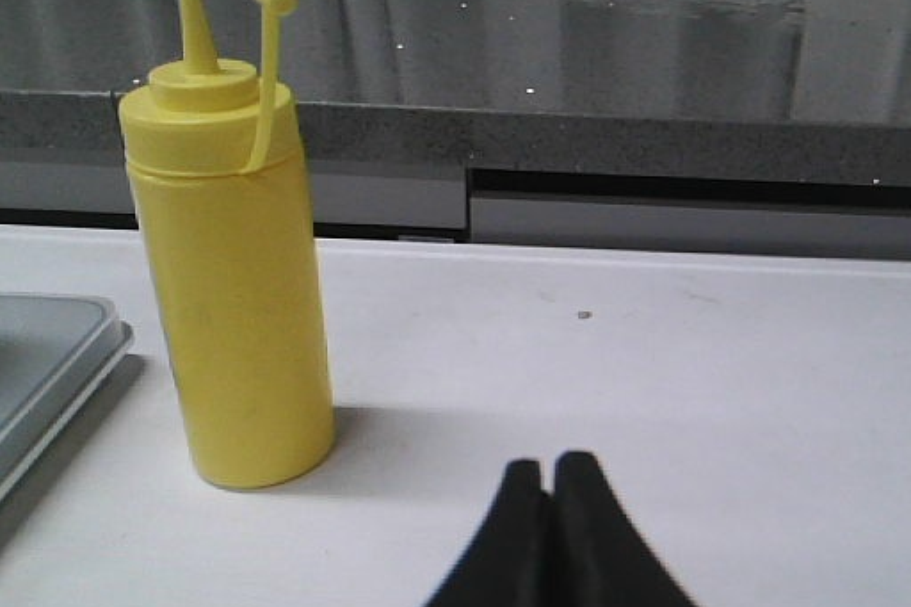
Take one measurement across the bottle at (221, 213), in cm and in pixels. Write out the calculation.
Real size ≈ 19.1 cm
Endpoints: (203, 8), (245, 488)
Apparent size = √((245 − 203)² + (488 − 8)²) = 482 px
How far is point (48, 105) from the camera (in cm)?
56.9
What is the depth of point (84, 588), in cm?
32.7
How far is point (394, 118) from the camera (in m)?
0.557
